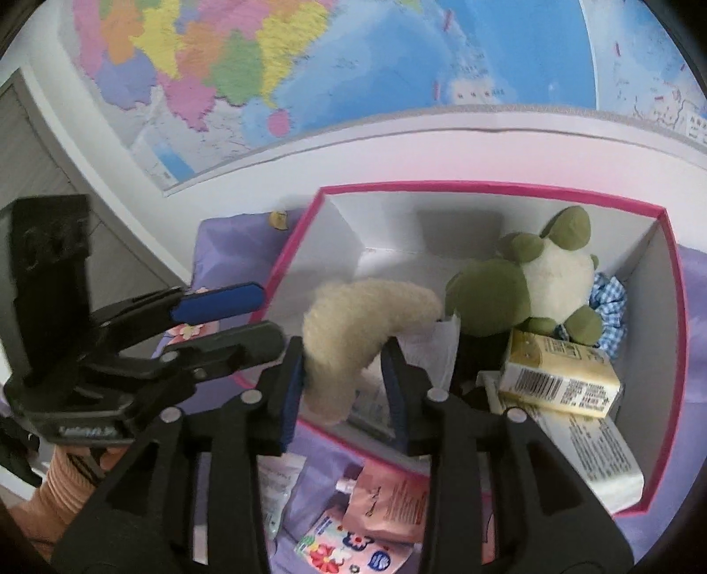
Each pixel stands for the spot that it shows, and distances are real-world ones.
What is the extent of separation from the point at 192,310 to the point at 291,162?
206mm

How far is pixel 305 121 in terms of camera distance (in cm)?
22.3

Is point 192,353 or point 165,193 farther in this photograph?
point 165,193

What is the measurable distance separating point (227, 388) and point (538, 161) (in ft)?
1.257

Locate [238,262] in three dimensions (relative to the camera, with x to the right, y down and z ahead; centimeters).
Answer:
(-18.0, -2.7, 44.7)

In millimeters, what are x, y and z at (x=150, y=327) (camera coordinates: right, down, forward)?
(-119, 31, 135)

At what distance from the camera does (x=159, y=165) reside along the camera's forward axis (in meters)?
0.442

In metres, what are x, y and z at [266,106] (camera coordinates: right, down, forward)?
(-0.076, -0.169, 0.223)

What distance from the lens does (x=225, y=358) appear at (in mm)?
95

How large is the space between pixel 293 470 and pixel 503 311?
0.706 ft

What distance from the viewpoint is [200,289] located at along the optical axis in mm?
454

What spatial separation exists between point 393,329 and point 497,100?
16.1 cm

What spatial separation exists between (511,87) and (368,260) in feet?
0.714

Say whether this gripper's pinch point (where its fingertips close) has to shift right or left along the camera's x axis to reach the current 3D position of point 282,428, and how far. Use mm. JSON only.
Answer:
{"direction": "left", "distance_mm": 18}

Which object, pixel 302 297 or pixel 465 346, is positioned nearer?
pixel 465 346

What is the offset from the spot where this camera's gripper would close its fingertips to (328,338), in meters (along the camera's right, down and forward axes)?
(-0.007, -0.011, -0.019)

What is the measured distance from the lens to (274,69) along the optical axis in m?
0.182

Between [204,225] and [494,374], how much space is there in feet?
1.790

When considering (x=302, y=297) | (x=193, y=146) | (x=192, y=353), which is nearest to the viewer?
(x=192, y=353)

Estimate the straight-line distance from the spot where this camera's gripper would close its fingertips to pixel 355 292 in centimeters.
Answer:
3.0

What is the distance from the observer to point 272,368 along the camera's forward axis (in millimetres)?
92

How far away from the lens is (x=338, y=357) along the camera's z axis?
10.8cm

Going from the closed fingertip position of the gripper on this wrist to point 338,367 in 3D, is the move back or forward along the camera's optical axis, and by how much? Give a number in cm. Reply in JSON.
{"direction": "back", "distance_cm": 2.2}

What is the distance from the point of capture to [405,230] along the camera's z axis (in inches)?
9.41

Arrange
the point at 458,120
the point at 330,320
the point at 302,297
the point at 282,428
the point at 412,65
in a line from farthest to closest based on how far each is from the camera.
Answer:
the point at 302,297 → the point at 458,120 → the point at 412,65 → the point at 330,320 → the point at 282,428

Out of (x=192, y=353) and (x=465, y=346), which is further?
(x=465, y=346)

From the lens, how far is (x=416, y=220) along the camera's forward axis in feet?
0.717
